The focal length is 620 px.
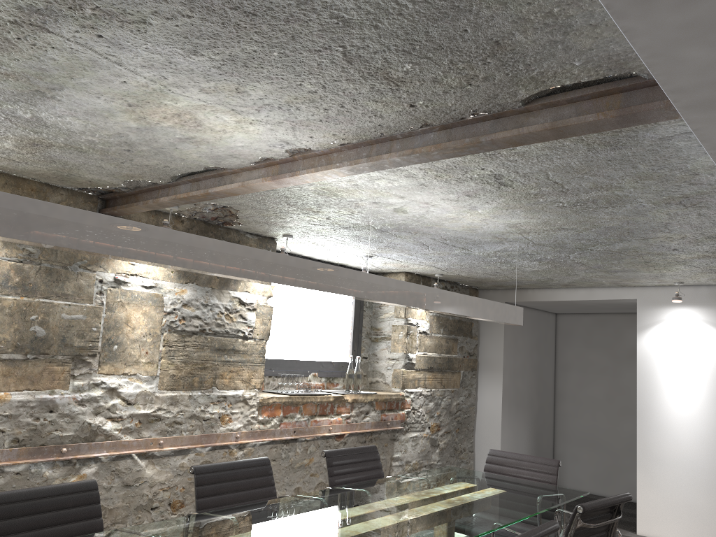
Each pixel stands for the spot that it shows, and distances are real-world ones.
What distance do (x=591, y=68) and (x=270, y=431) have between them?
10.8 ft

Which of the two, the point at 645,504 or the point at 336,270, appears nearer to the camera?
the point at 336,270

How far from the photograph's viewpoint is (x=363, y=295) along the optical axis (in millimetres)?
2640

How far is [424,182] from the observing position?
8.88 feet

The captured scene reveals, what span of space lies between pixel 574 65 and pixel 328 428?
3.59m

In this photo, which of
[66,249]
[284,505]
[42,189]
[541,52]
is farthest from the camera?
[42,189]

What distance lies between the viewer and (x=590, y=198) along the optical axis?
2790 millimetres

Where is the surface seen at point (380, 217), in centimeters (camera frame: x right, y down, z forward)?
(13, -28, 345)

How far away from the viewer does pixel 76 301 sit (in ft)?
10.6

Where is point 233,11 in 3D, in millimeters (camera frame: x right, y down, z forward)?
(-283, -587, 1416)

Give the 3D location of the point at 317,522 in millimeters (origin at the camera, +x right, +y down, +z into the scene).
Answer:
(-165, 1026, 2502)

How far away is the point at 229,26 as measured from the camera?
1486 millimetres

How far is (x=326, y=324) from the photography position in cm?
530

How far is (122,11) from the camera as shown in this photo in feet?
4.75

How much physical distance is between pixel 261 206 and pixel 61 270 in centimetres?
107

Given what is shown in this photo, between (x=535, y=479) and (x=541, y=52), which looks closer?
(x=541, y=52)

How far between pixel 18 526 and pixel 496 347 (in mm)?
4985

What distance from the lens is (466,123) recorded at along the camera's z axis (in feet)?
6.49

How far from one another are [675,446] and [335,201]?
3947 mm

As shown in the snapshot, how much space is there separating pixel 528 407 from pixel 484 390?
68 cm

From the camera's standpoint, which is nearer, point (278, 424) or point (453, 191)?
point (453, 191)

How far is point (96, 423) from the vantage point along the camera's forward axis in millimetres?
3270

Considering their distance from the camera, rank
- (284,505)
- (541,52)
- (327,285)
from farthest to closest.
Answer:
(284,505)
(327,285)
(541,52)
